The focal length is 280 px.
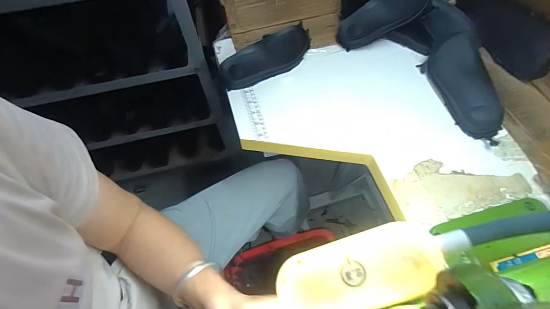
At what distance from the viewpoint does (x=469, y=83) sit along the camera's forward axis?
0.513 m

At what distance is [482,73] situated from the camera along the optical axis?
506 millimetres

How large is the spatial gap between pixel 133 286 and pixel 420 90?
0.599 metres

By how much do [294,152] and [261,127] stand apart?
7.4cm

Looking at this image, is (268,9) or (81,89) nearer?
(268,9)

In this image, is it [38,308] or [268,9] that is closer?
[38,308]

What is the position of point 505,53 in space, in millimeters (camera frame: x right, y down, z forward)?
(452, -198, 559)

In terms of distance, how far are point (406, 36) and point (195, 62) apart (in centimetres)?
51.7

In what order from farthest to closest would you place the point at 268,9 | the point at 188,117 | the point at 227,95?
the point at 188,117
the point at 268,9
the point at 227,95

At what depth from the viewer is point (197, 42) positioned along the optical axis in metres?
0.725

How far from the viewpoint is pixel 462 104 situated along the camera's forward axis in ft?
1.665

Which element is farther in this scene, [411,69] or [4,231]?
[411,69]

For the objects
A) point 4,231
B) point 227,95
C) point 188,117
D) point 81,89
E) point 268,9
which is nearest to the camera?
point 4,231

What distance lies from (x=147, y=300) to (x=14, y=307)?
0.735 feet

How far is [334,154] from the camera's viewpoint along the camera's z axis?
48.8cm

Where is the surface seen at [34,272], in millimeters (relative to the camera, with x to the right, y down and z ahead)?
(-175, 86, 207)

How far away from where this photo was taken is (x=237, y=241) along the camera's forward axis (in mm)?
613

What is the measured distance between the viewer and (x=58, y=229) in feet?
0.764

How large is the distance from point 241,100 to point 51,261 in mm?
392

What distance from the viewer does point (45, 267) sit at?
21.6 centimetres

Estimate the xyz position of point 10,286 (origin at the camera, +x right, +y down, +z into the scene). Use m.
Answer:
(-0.179, 0.090, 0.193)

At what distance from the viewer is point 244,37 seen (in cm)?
64.3

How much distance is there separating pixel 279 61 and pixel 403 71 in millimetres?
259
